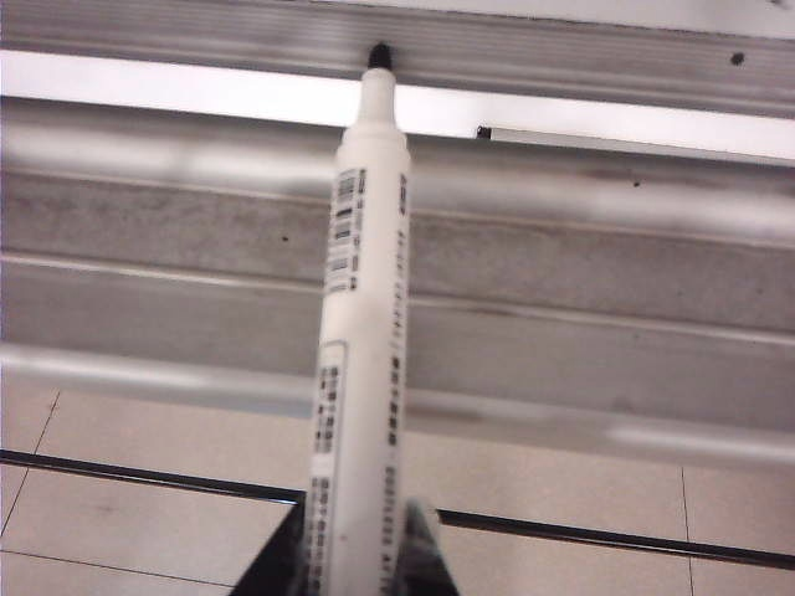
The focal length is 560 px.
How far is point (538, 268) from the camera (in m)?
0.128
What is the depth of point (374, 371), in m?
0.090
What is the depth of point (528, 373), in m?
0.114
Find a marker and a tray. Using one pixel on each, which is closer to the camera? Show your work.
Marker: at (362, 349), depth ~ 9.1 cm
Tray: at (596, 286), depth ~ 12.5 cm
Comparison: 9.1 < 12.5
Closer to the camera: marker
